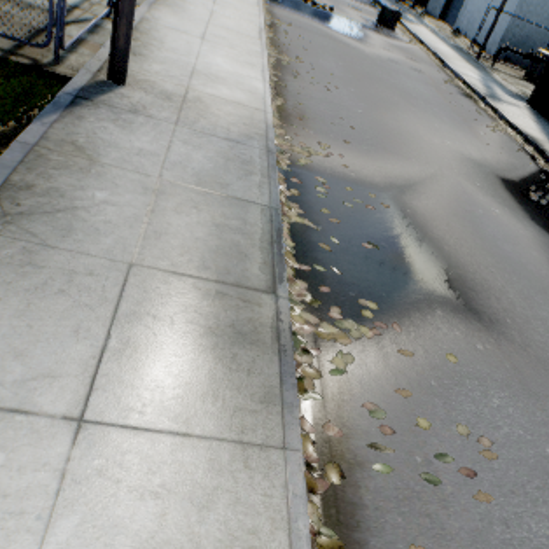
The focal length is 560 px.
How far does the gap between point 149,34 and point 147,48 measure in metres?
1.06

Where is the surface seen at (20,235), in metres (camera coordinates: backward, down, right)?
(-5.05, -0.31, -2.16)

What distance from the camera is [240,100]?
33.2ft

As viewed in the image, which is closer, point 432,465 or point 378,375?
point 432,465

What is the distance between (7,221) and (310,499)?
3552 mm

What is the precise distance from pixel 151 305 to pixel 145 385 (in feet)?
3.06

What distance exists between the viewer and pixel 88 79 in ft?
28.6

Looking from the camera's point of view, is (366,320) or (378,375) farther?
(366,320)

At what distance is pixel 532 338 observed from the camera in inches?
257

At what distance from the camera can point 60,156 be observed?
6.46 metres

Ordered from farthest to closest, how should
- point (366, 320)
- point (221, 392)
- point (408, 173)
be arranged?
1. point (408, 173)
2. point (366, 320)
3. point (221, 392)

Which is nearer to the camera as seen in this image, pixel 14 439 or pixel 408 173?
pixel 14 439

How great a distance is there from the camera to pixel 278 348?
4716 mm

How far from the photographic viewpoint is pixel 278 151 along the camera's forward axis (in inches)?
359

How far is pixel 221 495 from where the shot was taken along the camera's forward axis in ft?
11.1

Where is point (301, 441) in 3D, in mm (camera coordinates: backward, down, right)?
(-3922, 1207, 204)

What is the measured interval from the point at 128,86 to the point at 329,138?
142 inches

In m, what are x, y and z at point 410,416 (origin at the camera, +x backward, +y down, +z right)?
(-4.74, 1.26, 1.20)

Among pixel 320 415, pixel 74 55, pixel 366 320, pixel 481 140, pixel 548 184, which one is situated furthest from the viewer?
pixel 481 140

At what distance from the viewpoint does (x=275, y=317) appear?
5082 millimetres

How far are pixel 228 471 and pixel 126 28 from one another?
707cm

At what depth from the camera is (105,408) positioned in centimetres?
372

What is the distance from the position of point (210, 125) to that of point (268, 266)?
3.70m
